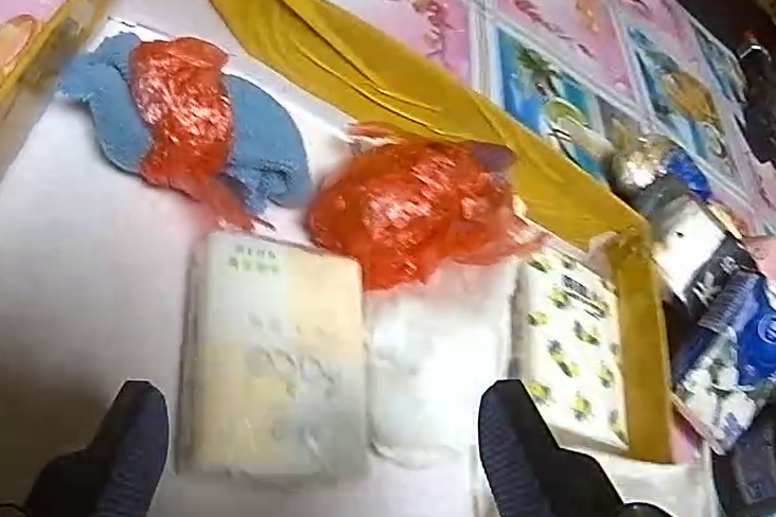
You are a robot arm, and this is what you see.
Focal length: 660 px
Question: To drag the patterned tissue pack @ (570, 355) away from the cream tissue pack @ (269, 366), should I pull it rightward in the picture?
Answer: Yes

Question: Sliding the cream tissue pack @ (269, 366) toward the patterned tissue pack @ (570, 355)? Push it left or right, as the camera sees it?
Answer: Right

